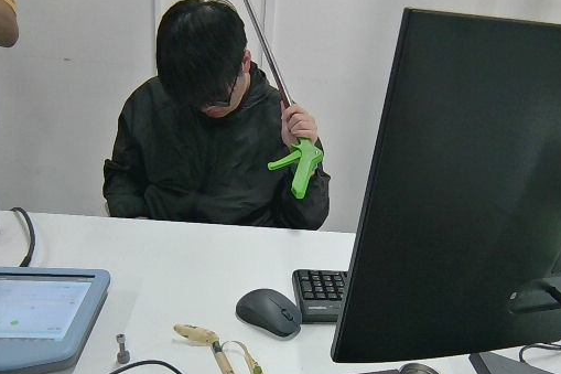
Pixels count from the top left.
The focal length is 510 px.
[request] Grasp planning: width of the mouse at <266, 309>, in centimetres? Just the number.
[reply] 6.1
